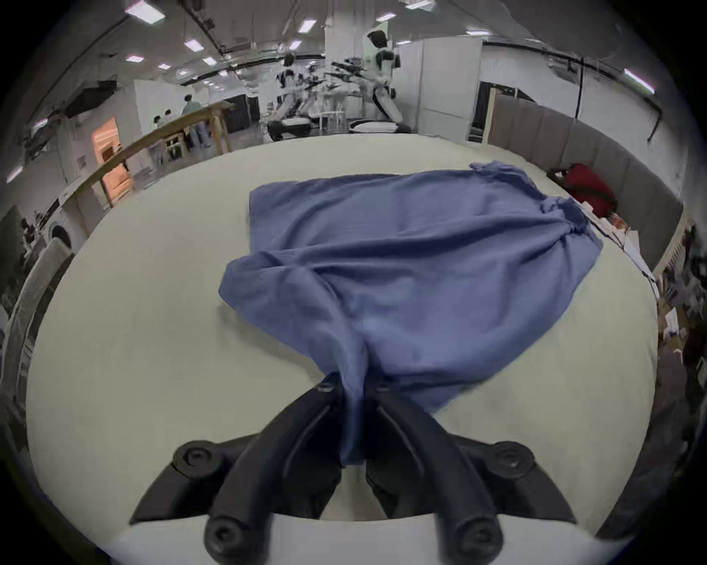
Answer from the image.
In camera coordinates, the surface at 379,134 has a depth of 696 mm.
The distance from the camera to the surface at 516,189 is 315 mm.
Seen from the camera, the surface at 479,198 lies at a depth of 256 mm.
Between the surface at 252,166 and the surface at 386,192, the one that comes first in depth is the surface at 386,192.
From the lens, the surface at 301,147 is about 529 mm away.
A straight line from the surface at 252,166 to the surface at 516,189 would be 586 mm long.
The surface at 387,107 is at a depth of 1783 mm.
The surface at 386,192 and the surface at 479,198 sit about 143 mm from each other.
